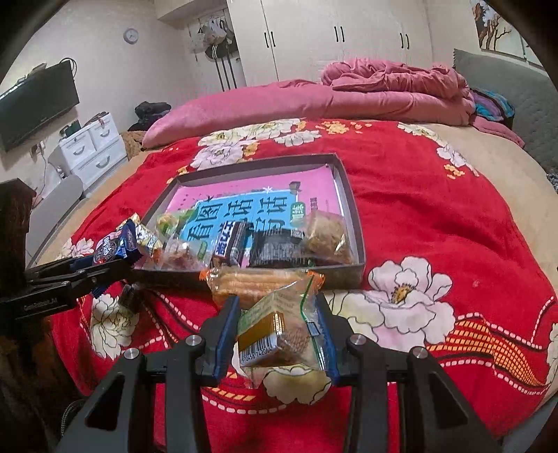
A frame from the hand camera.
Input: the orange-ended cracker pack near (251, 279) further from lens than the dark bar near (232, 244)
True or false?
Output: false
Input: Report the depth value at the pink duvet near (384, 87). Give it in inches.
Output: 21.2 inches
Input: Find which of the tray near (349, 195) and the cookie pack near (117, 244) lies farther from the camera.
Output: the tray
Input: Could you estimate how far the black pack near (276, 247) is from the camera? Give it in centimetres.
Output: 20.8 centimetres
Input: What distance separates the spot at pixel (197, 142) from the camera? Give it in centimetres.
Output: 57.9 centimetres
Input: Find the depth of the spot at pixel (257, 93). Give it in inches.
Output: 25.2 inches
